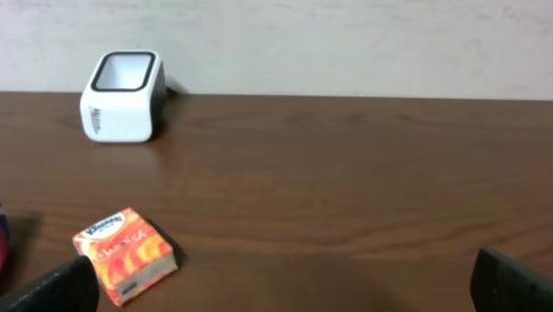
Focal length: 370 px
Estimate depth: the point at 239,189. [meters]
0.396
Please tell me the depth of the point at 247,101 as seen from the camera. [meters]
0.588
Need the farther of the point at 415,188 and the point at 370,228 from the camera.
point at 415,188
